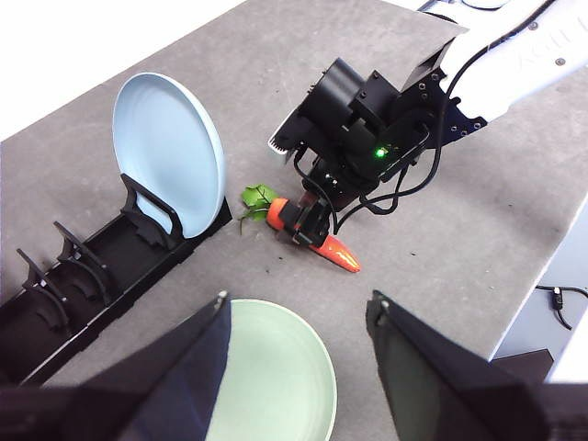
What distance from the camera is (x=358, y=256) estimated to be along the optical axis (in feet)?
1.70

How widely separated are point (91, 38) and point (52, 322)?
1.623 feet

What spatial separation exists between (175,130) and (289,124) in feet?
0.59

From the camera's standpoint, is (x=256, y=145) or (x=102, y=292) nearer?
(x=102, y=292)

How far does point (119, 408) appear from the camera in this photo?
2.58 inches

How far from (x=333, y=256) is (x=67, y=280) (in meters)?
0.32

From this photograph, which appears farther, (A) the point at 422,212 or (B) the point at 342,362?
(A) the point at 422,212

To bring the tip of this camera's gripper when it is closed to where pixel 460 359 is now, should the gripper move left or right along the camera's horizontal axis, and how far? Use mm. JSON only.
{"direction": "right", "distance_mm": 33}

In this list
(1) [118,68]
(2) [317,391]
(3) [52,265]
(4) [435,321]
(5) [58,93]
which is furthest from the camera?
(1) [118,68]

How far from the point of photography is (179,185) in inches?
20.53

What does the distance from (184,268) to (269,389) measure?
0.618ft

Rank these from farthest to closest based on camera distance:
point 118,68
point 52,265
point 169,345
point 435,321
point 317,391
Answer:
point 118,68, point 52,265, point 435,321, point 317,391, point 169,345

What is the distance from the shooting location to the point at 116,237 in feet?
1.80

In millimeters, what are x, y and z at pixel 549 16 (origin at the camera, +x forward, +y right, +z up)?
(276, 165, 136)

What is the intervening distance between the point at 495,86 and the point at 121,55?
690mm

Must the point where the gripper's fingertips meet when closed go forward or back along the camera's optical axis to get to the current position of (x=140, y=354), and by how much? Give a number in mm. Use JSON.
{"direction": "back", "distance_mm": 42}

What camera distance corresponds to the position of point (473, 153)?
606mm

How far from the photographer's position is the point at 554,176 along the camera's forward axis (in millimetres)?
571

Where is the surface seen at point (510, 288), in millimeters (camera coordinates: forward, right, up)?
(477, 238, -77)

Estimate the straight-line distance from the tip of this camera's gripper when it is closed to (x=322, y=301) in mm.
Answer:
360

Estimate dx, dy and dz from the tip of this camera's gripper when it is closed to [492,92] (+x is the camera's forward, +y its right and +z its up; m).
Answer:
(0.184, 0.145, 0.124)

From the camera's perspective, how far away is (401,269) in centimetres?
50.2

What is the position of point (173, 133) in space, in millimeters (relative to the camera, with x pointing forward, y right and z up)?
(506, -154, 106)

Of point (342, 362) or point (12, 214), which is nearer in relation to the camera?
point (342, 362)

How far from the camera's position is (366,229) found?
1.777ft

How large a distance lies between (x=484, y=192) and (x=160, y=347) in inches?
21.63

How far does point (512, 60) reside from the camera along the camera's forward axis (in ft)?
0.98
